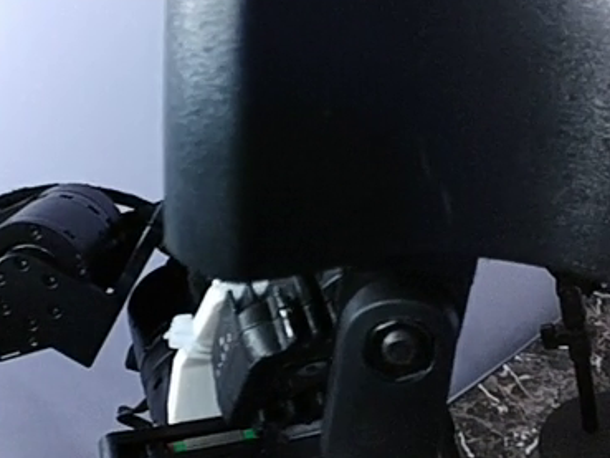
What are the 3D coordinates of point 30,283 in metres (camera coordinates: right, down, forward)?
(-0.109, 0.022, 0.207)

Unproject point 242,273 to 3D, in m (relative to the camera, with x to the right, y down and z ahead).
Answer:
(-0.007, 0.005, 0.065)

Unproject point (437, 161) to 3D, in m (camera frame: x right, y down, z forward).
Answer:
(0.015, -0.008, 0.063)

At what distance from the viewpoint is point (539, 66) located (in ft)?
0.187

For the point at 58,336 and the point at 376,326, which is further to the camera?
the point at 58,336

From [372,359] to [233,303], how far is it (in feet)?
0.154

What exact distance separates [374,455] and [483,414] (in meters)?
0.585

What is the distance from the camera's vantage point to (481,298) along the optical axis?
0.706m

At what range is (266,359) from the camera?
11.4 cm

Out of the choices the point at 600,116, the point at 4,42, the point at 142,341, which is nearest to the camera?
the point at 600,116

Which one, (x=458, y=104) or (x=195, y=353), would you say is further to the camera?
(x=195, y=353)

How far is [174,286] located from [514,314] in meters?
0.601

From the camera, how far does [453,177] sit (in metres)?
0.064

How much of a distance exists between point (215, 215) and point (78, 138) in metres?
0.489

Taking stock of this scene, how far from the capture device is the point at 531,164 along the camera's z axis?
6.2cm

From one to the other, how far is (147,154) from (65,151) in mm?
80

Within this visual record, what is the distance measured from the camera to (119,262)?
0.238 meters

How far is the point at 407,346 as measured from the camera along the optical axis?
82mm

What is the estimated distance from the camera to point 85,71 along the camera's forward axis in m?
0.488

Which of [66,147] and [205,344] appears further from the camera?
[66,147]

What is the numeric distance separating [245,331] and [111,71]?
449 mm

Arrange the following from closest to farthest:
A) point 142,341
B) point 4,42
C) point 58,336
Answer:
point 58,336 < point 142,341 < point 4,42

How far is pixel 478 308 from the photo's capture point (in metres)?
0.706
